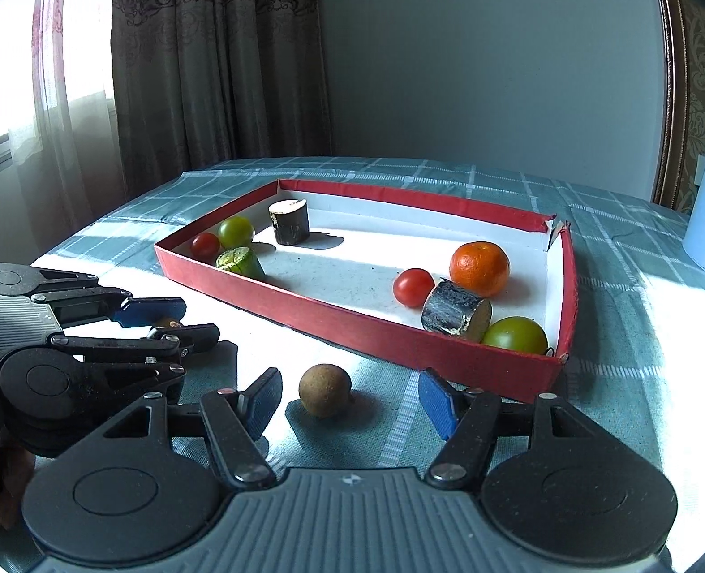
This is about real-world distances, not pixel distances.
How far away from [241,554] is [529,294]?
247 millimetres

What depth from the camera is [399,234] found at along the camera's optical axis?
0.316 m

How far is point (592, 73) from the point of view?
63.4cm

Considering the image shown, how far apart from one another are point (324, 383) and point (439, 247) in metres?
0.186

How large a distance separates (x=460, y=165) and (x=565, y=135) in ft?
1.838

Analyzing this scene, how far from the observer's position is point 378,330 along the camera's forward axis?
6.64 inches

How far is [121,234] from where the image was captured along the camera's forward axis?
1.275ft

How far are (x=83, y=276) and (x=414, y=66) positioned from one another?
117.9cm

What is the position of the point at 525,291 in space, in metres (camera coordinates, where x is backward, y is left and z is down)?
(-0.232, -0.132, 0.004)

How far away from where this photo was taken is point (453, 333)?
0.565 feet

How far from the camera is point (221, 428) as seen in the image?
7.0 centimetres

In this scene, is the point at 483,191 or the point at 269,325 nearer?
the point at 269,325

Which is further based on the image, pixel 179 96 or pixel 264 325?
pixel 179 96

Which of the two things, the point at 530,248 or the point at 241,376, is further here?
the point at 530,248

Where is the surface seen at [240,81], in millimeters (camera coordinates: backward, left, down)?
(-887, 356, -659)

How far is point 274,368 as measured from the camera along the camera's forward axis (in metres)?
0.122

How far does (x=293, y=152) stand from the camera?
1.212m

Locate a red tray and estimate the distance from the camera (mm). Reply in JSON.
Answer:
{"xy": [354, 341], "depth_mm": 186}
